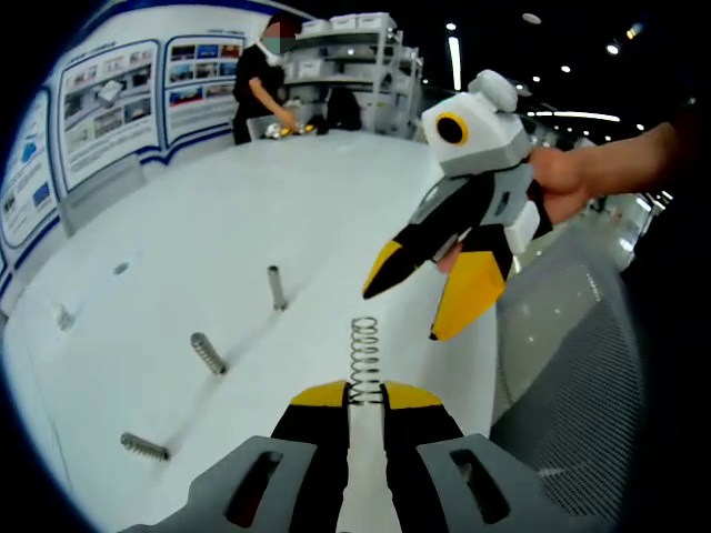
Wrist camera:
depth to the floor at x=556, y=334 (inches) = 8.0
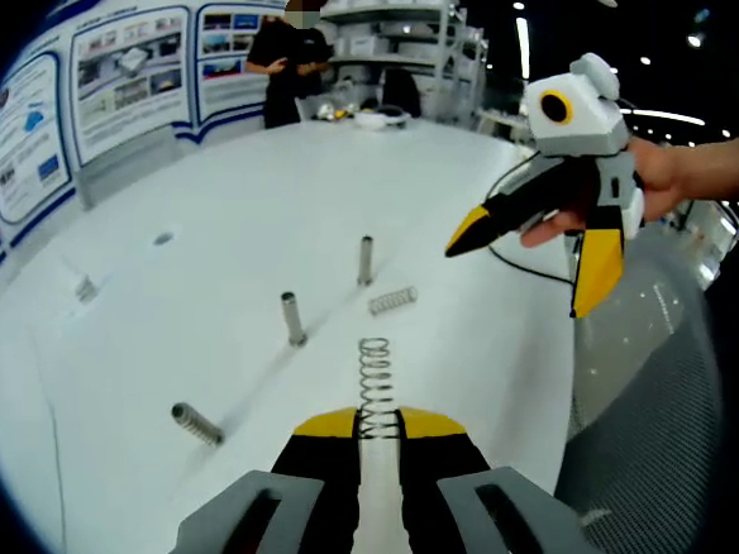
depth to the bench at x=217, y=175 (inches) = 22.7
